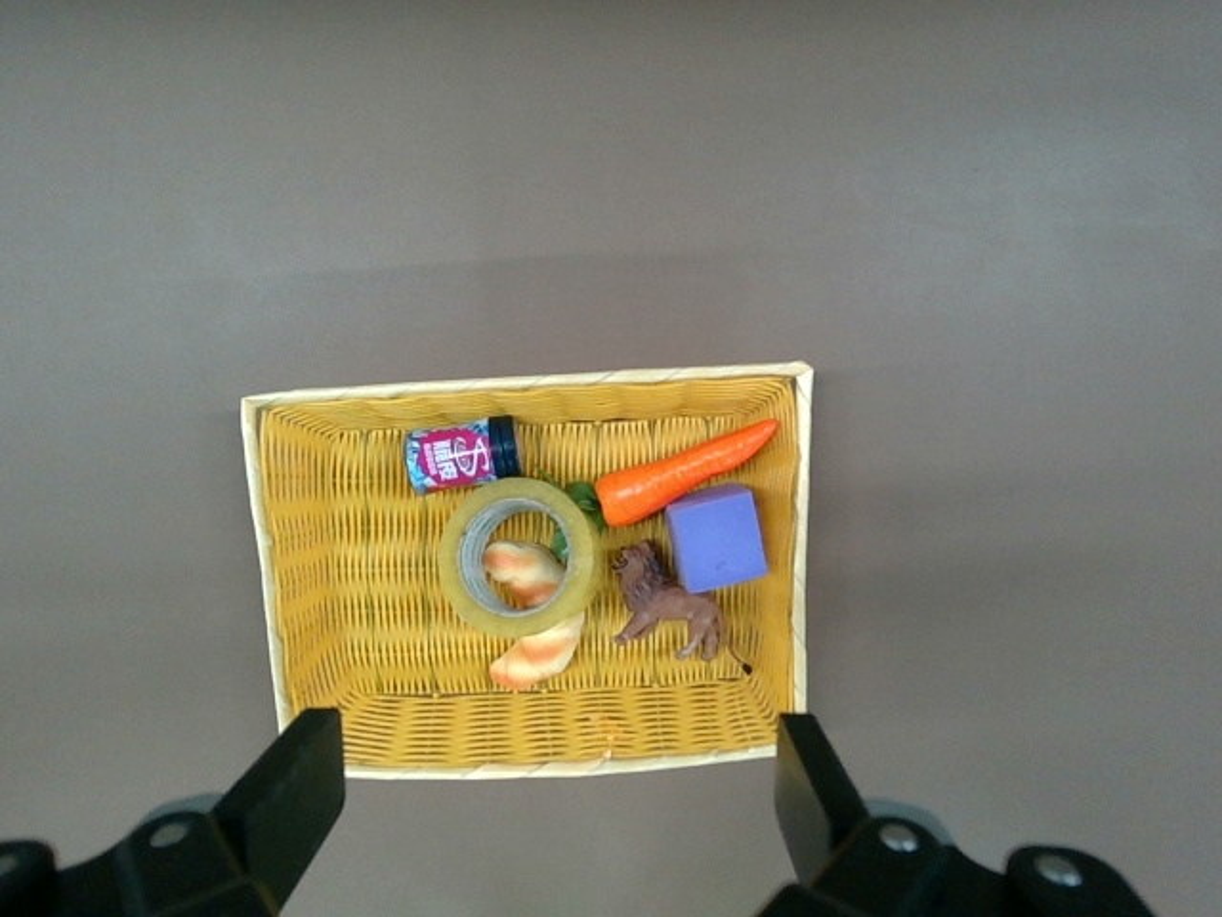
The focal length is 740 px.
Q1. If a robot planned a grasp for the black-and-pink can located at (x=472, y=453) assuming it was the size of the yellow basket located at (x=367, y=640), would it underestimate or overestimate the object's width?
A1. overestimate

Q2. If a finger tracing straight across the picture must touch the tape located at (x=506, y=497) before the purple cube located at (x=711, y=524), does it start from the right or left?
A2. left

Q3. Making a two-panel strip of the purple cube located at (x=711, y=524) and the black-and-pink can located at (x=472, y=453) arranged as they are in the photo, which panel goes on the right, the purple cube located at (x=711, y=524) or the black-and-pink can located at (x=472, y=453)?
A3. the purple cube

Q4. Suppose the robot's fingers can barely span the yellow basket located at (x=367, y=640). Would they span the tape located at (x=506, y=497)?
A4. yes

